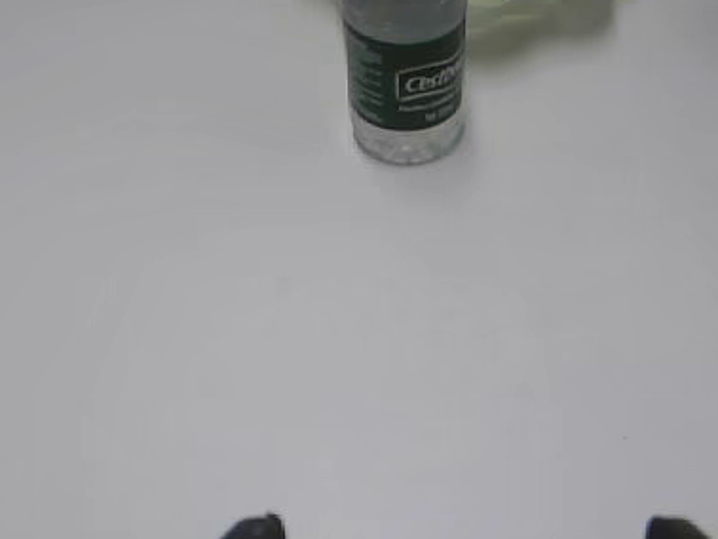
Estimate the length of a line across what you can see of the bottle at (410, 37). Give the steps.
Physical size ≈ 5.4 cm
Endpoints: (346, 37), (464, 37)
Apparent size = 464 − 346 = 118 px
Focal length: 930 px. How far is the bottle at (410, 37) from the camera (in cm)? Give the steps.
Depth = focal length × physical size / apparent size = 930 × 5.4 / 118 = 42.6 cm
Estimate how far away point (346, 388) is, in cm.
40.2
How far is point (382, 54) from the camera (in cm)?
42.7
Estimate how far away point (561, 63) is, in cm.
53.4
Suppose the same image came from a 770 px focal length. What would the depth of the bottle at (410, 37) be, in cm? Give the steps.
Depth = focal length × physical size / apparent size = 770 × 5.4 / 118 = 35.2 cm
